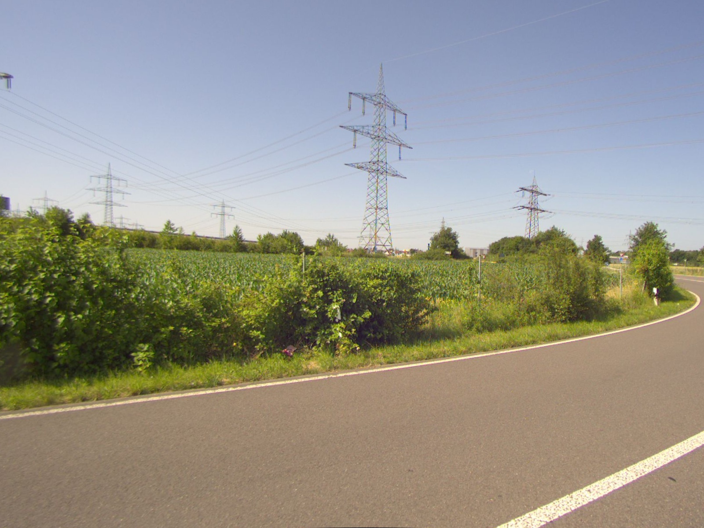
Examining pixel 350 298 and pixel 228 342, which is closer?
pixel 228 342

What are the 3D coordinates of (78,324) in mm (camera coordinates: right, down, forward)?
(-3860, 819, 6295)

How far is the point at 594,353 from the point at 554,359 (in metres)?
1.10

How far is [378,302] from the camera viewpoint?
9.01 metres

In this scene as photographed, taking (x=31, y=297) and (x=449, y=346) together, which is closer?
(x=31, y=297)

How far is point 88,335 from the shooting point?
6.60 m

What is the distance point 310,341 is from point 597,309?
1183cm

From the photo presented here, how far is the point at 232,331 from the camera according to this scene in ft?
25.6

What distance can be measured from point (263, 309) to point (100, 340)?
2.53m

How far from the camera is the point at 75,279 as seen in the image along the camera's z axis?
21.4ft

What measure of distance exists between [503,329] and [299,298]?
5927 mm

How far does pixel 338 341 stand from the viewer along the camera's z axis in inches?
316

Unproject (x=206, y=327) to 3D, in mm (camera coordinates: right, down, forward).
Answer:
(-2450, 1034, 7408)

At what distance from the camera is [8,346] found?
6.25m

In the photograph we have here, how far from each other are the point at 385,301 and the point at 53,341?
5.68m

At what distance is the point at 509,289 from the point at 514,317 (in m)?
1.82

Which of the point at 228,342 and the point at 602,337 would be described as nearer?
the point at 228,342

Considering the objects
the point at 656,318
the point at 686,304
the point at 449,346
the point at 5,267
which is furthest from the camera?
the point at 686,304

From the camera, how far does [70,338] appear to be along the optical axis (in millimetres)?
6715

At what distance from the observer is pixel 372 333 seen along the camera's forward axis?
9.07m

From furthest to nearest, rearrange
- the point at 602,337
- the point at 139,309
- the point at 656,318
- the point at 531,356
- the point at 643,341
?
the point at 656,318
the point at 602,337
the point at 643,341
the point at 531,356
the point at 139,309

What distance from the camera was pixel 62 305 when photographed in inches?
260

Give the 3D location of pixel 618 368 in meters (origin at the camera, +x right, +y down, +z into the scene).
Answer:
(4.30, 1.61, 6.80)
